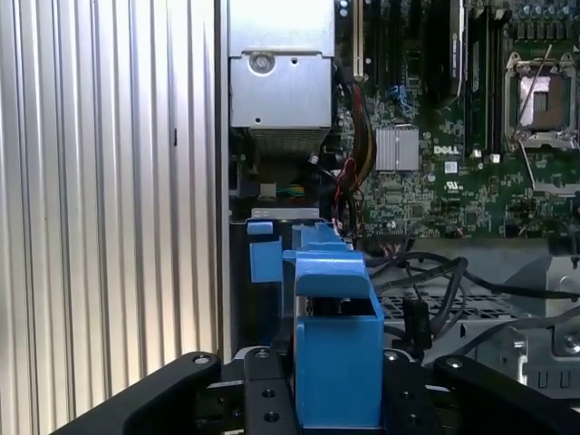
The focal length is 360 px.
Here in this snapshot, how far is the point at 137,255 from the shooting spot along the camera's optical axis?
0.384 m

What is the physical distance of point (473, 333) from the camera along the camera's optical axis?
296 millimetres

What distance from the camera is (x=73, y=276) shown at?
379 millimetres

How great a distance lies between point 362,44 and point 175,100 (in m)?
0.201

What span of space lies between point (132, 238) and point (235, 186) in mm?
196

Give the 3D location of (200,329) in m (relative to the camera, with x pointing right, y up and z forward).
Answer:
(-0.096, -0.116, 0.388)

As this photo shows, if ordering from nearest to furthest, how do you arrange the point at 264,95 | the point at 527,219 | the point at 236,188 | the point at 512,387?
1. the point at 512,387
2. the point at 264,95
3. the point at 236,188
4. the point at 527,219

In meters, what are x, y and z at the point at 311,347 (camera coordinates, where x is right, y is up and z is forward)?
(0.006, -0.033, 0.095)

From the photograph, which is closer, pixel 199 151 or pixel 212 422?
pixel 212 422

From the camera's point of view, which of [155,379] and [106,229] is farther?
[106,229]

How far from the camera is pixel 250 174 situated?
267mm

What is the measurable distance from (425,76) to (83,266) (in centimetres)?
40.6

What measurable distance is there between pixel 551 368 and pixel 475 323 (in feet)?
0.253

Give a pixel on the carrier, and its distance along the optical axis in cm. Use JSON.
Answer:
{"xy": [331, 348], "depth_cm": 9.5}

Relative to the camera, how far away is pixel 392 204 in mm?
371

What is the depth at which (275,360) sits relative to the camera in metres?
0.108

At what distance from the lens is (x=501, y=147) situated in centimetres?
36.3

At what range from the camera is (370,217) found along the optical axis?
0.371m
